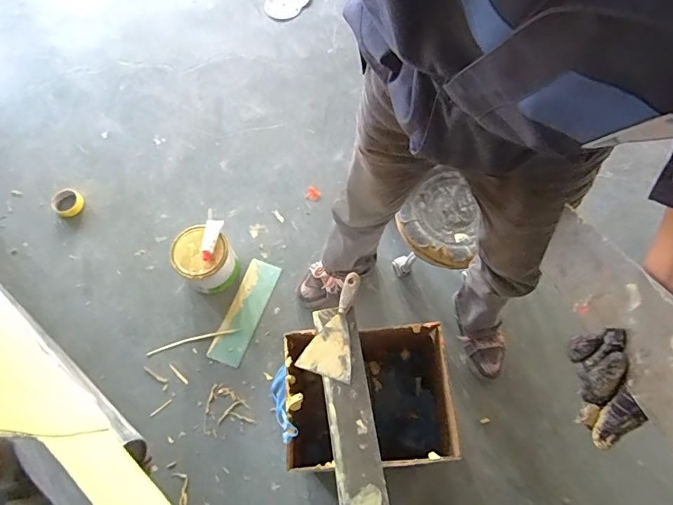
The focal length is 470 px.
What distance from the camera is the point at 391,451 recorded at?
1086mm

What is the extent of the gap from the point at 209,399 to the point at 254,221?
21.52 inches

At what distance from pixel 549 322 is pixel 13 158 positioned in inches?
69.87

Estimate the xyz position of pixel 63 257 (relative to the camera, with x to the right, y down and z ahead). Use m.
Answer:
(-0.848, 0.014, 1.456)

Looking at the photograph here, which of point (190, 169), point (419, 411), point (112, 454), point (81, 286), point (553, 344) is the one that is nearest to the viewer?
point (112, 454)

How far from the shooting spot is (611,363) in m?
0.410

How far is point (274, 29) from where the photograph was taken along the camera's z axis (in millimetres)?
1800

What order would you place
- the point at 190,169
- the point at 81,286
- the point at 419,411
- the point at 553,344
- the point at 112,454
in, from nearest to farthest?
1. the point at 112,454
2. the point at 419,411
3. the point at 553,344
4. the point at 81,286
5. the point at 190,169

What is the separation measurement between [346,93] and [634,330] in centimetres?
141.3

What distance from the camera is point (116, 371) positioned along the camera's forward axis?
130.7 centimetres

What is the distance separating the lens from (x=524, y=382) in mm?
1272

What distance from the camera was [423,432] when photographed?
3.608 ft

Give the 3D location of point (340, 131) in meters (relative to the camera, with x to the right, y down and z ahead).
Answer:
(0.013, -0.411, 1.596)

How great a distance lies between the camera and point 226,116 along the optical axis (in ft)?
5.409

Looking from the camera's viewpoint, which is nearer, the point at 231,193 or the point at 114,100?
the point at 231,193

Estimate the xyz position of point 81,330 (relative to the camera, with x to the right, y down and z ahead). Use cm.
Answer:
(-74.5, 22.7, 137.1)

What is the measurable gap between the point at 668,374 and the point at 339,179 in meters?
1.231

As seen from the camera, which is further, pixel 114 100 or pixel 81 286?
pixel 114 100

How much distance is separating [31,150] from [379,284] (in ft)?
4.195

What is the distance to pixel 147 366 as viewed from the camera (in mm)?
1313

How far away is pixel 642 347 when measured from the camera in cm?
39.4

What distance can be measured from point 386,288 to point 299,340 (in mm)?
481

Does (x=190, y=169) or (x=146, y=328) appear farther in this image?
(x=190, y=169)
